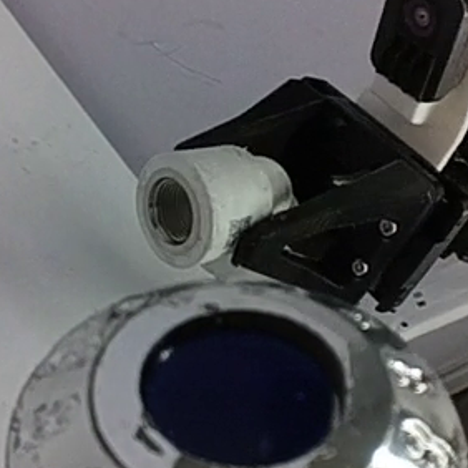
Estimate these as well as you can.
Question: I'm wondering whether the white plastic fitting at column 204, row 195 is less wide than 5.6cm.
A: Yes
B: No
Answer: A

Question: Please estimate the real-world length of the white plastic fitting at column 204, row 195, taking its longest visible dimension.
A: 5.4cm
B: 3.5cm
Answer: A

